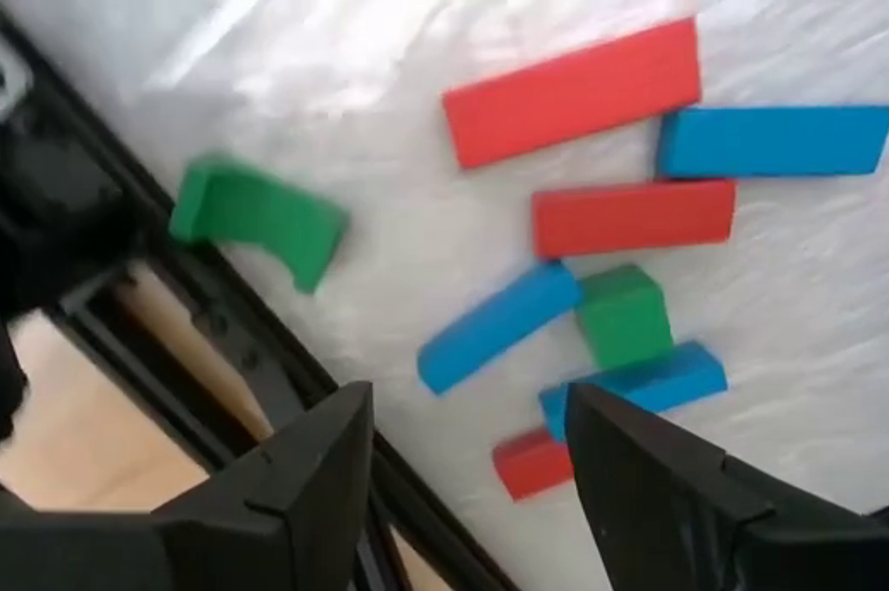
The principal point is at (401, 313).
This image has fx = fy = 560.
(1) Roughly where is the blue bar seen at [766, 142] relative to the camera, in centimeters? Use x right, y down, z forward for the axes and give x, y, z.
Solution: 13.2, -6.2, 19.8
